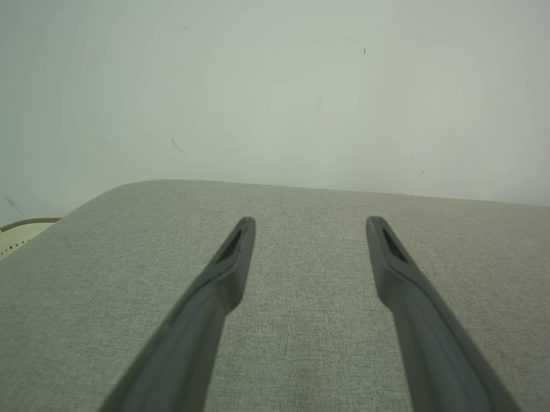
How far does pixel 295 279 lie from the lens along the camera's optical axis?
26.3cm

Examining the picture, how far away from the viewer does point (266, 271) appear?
0.272 metres

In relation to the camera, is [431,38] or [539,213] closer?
[539,213]

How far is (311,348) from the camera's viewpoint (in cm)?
20.2

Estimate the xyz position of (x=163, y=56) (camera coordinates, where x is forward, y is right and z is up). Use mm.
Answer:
(574, -218, 294)

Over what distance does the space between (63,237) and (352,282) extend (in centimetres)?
33.4

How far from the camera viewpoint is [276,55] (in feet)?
1.824

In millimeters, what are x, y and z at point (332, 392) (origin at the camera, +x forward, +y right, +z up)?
(175, 37, -126)

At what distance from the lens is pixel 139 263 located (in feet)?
0.948

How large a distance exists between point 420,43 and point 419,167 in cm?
25.5

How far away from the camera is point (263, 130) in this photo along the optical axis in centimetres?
61.3

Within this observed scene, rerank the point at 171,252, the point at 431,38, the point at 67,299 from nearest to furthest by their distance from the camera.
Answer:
the point at 67,299
the point at 171,252
the point at 431,38

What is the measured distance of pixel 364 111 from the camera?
22.84 inches

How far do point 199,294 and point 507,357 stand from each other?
0.824 ft

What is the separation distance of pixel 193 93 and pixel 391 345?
0.580 m

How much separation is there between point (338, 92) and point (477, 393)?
0.599m

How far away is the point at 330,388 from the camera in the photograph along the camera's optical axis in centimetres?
17.8

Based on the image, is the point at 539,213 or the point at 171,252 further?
the point at 539,213

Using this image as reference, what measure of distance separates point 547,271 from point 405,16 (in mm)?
500

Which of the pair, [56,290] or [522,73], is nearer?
[56,290]

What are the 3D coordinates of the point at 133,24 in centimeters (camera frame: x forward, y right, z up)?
(55.6, -26.9, 34.7)

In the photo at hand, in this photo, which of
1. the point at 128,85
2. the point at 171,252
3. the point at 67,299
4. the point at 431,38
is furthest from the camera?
the point at 128,85

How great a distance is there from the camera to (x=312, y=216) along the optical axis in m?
0.371
